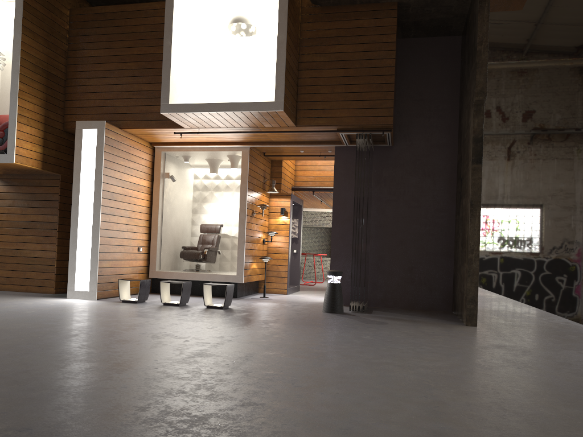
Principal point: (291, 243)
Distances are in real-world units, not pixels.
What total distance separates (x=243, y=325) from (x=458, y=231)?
4.35 metres

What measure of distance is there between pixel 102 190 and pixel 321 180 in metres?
5.80

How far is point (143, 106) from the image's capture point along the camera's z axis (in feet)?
29.7

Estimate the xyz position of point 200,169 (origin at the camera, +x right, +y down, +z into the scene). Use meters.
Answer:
(-2.15, -1.75, 11.93)

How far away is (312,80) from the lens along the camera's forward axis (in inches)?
331

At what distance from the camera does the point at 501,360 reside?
4764 mm

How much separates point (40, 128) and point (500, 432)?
874 centimetres

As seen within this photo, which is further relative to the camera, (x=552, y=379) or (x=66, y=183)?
(x=66, y=183)

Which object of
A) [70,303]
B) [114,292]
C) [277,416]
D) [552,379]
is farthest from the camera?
[114,292]

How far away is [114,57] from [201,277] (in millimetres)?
4404

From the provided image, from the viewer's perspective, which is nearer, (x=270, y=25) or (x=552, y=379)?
(x=552, y=379)

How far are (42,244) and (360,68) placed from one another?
6544 mm

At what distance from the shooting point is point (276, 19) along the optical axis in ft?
30.8

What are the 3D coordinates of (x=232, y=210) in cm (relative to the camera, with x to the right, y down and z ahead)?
(-138, -78, 1174)

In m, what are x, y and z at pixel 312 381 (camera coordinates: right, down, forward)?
(0.16, 1.00, 3.67)

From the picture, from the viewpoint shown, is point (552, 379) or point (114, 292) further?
point (114, 292)

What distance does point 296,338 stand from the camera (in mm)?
5548

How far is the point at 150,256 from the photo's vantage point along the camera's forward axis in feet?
33.8

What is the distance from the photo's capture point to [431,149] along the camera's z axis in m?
9.33

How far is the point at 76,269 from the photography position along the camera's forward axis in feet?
28.5

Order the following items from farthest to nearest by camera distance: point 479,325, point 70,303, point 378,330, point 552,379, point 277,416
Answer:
point 70,303 > point 479,325 > point 378,330 > point 552,379 > point 277,416

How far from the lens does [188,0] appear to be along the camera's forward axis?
848 cm

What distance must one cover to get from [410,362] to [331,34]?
5961 millimetres
